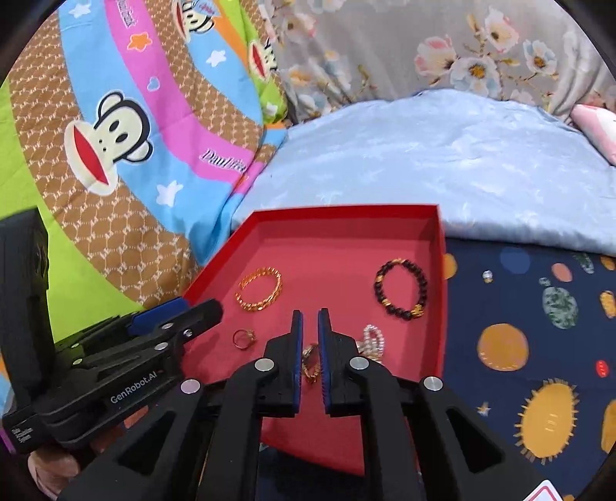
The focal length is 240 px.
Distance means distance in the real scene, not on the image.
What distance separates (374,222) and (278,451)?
0.245 m

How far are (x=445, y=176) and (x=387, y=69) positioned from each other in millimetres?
747

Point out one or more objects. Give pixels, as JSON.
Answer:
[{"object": "dark planet-print sheet", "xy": [531, 315]}]

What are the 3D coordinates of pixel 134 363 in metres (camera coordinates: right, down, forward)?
(-0.074, 0.044, 0.074)

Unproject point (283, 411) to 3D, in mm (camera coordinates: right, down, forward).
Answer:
(-8, 48, 65)

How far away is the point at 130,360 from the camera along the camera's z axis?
0.248 feet

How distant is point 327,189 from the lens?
1.113ft

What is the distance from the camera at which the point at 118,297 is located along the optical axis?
0.247 metres

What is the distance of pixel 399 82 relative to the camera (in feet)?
2.319

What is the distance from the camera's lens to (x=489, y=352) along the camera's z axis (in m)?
0.140

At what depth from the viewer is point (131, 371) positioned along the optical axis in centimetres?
7.0

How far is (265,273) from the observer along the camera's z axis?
0.290m

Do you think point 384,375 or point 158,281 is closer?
point 384,375

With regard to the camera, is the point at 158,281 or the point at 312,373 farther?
the point at 158,281

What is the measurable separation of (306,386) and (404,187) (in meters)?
0.269

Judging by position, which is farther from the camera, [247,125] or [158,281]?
[247,125]

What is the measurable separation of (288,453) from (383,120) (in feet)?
2.639

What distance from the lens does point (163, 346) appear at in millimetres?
91
